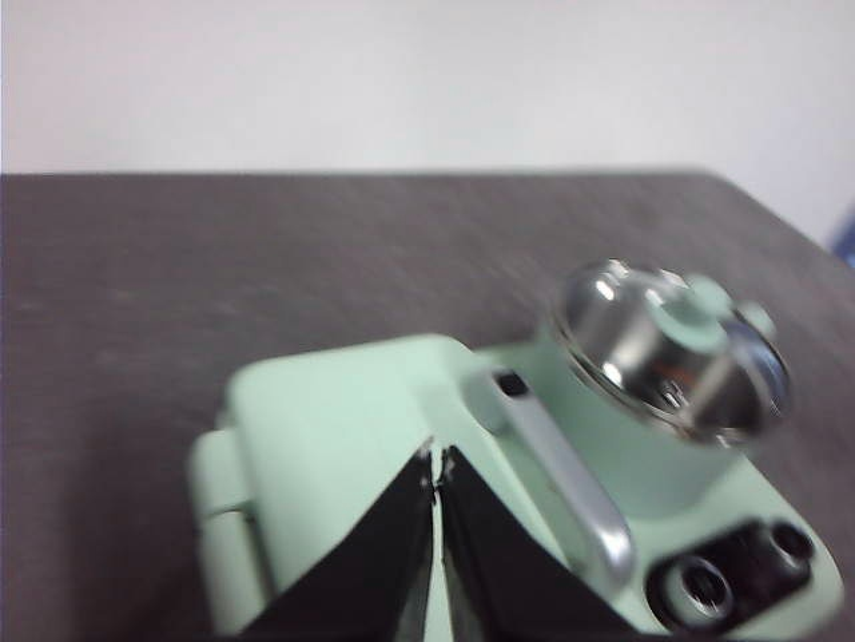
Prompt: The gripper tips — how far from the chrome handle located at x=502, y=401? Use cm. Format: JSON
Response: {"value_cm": 22.5}

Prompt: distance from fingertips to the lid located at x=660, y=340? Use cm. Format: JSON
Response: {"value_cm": 28.3}

